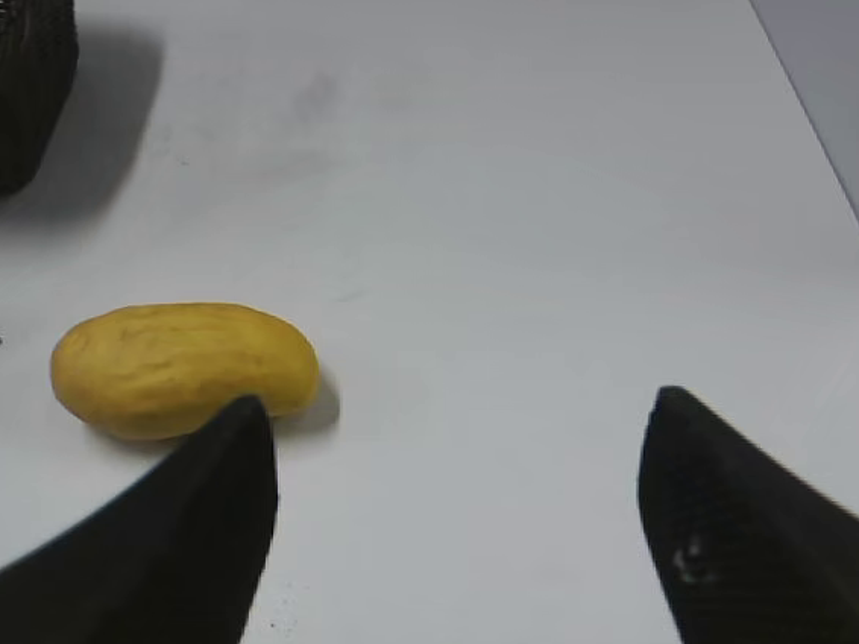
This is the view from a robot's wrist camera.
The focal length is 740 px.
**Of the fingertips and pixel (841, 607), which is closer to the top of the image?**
the fingertips

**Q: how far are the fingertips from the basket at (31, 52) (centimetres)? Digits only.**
35.2

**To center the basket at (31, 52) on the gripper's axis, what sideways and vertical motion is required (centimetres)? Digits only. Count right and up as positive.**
-20.3, 3.2

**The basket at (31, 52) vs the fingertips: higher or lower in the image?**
higher

